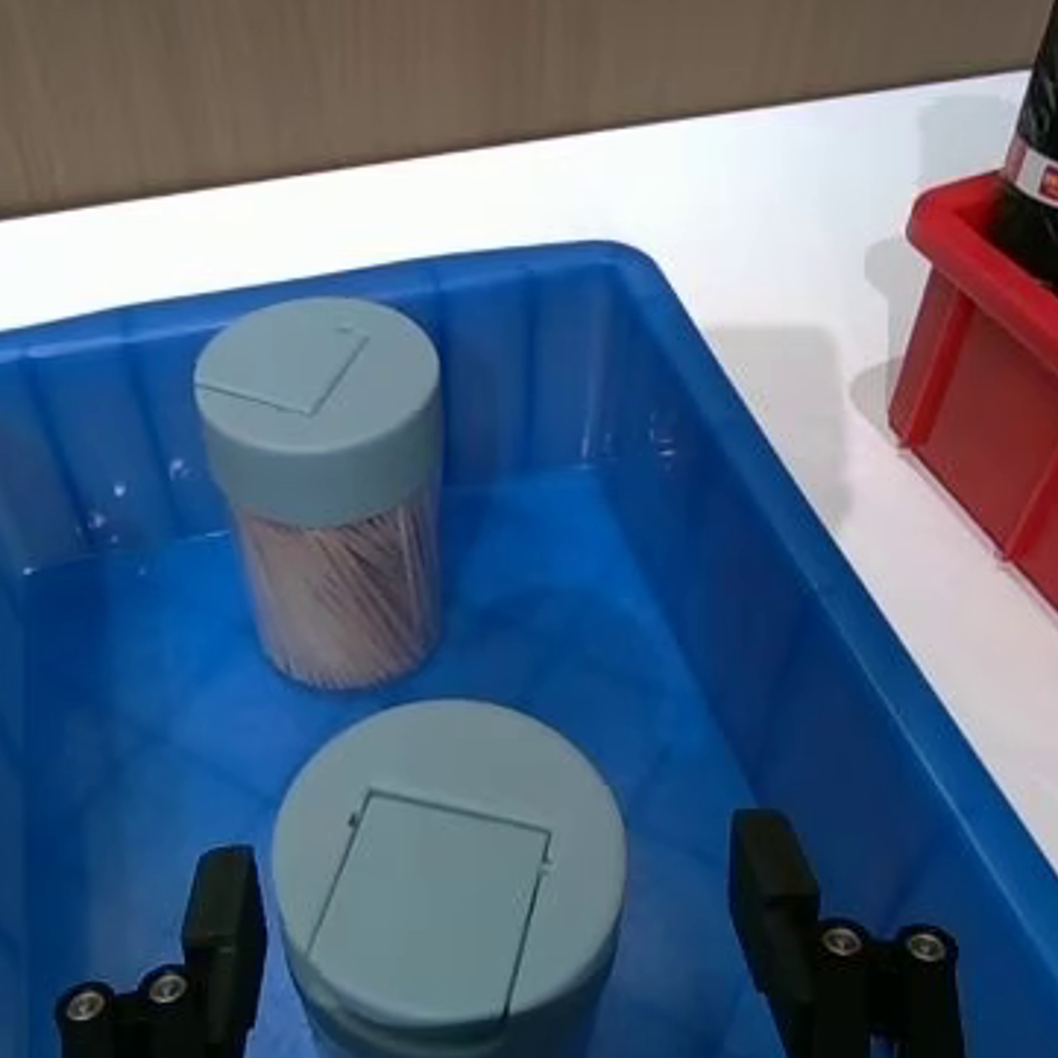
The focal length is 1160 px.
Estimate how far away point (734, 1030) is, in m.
0.216
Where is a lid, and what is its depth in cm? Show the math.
Position in the image: (315, 388)
Opposite edges: (203, 435), (438, 388)
Size in pixels = sqrt((438 - 203)**2 + (435 - 388)**2) = 240 px
Real size ~ 4.5 cm
Depth = focal length * real size / size in pixels = 1160 * 4.5 / 240 = 21.8 cm
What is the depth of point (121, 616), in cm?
28.5
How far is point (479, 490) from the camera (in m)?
0.316
